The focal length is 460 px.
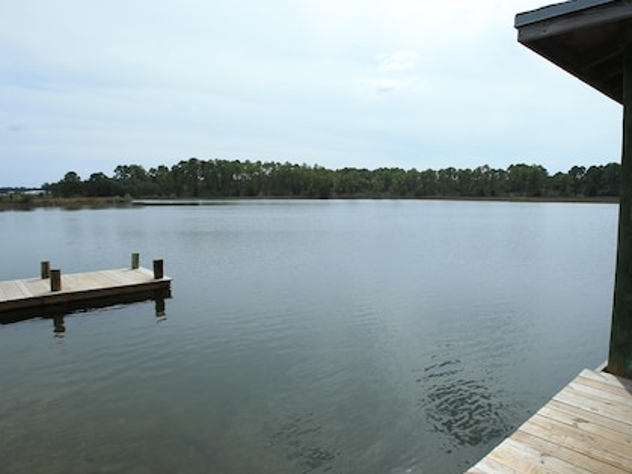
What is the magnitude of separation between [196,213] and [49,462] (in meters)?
44.1

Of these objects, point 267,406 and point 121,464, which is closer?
point 121,464

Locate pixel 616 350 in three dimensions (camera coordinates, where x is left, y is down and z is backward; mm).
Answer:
(-2598, 985, -3817)

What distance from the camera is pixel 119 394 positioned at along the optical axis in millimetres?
6238

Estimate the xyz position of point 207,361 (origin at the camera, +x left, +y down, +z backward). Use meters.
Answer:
(1.74, 2.01, -7.45)

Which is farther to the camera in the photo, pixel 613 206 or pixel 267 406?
pixel 613 206

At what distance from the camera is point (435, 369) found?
22.6 feet

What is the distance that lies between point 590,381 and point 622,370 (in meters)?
0.30

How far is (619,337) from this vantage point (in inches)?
149

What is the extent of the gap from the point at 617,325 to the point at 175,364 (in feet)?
20.1

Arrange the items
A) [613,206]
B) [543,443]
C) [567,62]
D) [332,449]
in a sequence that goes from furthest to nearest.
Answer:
[613,206] → [332,449] → [567,62] → [543,443]

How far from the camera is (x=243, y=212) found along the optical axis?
49.7 metres

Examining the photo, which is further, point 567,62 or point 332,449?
point 332,449

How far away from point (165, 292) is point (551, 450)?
36.6 ft

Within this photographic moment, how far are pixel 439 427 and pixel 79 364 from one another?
568 cm

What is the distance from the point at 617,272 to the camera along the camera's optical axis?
3.70 meters

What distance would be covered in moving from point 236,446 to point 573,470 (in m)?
3.41

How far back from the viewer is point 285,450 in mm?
4792

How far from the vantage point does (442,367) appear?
22.8 ft

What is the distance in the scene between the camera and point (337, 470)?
4424mm

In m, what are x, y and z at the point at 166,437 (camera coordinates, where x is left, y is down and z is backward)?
(1.64, 2.21, -5.12)

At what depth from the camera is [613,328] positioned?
3833 millimetres

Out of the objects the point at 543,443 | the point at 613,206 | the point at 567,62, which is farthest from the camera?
the point at 613,206
